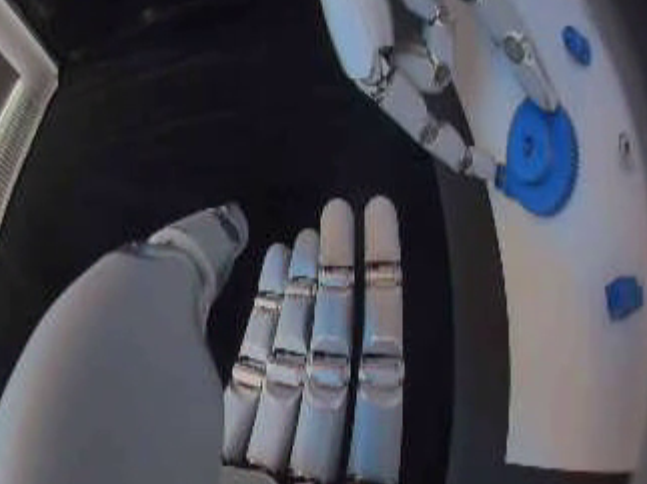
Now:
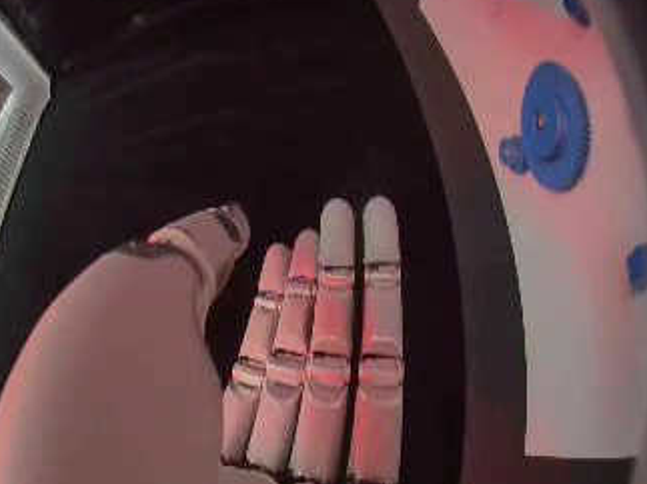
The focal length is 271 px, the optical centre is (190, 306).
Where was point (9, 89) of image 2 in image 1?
[16, 75]
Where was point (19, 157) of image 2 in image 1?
[24, 145]
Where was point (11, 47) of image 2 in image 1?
[19, 34]
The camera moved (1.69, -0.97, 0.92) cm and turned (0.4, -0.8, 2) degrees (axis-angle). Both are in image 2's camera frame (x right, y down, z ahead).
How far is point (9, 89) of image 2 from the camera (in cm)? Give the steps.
In image 1: (16, 75)
Lens distortion: too large to triangulate
Depth ≈ 94.5 cm
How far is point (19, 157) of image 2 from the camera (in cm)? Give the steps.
In image 1: (24, 145)
Lens distortion: too large to triangulate
Depth ≈ 101.2 cm
